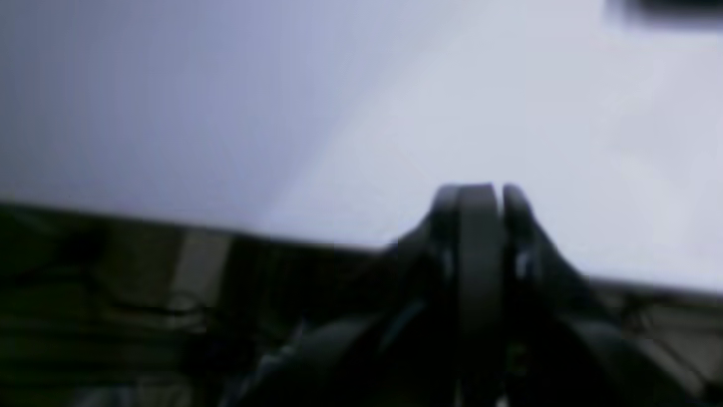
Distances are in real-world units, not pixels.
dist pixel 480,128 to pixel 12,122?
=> About 224 mm.
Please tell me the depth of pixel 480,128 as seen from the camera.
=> About 189 mm.
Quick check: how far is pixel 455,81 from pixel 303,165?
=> About 66 mm.
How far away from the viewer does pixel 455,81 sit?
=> About 197 mm.
